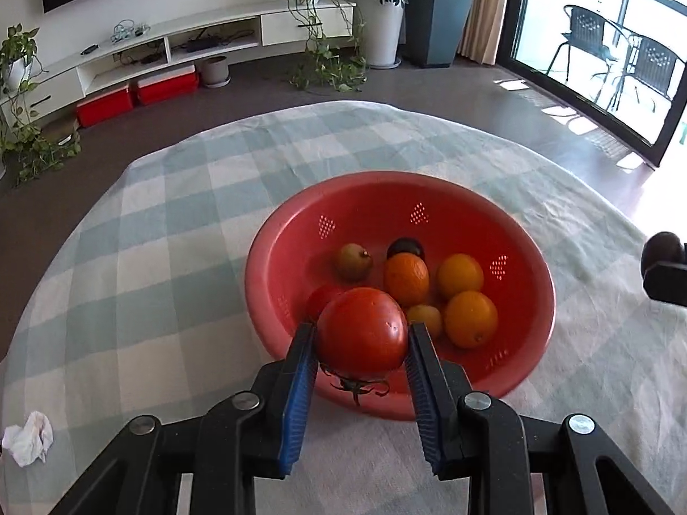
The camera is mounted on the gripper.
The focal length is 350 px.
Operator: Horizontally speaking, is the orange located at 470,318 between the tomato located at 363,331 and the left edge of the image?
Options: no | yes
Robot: no
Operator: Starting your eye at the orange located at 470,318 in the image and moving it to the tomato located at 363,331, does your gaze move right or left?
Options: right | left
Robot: left
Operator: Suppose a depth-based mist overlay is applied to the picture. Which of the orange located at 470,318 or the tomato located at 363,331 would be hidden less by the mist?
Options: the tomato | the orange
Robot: the tomato
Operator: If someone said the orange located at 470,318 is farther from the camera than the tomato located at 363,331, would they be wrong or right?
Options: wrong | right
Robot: right
